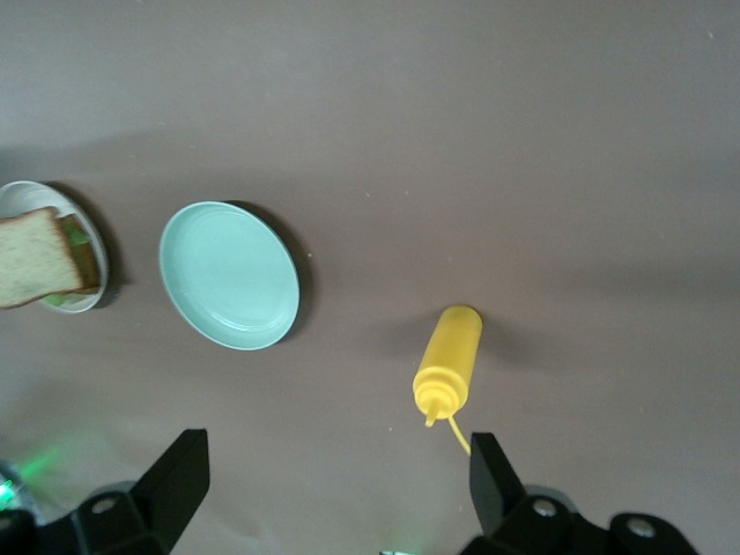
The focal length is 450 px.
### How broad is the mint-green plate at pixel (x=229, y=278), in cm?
20 cm

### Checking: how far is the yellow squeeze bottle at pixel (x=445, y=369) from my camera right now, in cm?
38 cm

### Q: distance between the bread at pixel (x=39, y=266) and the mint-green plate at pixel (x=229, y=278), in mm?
274 mm

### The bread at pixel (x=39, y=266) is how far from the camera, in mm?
609 mm

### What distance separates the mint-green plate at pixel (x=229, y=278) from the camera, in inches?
23 in

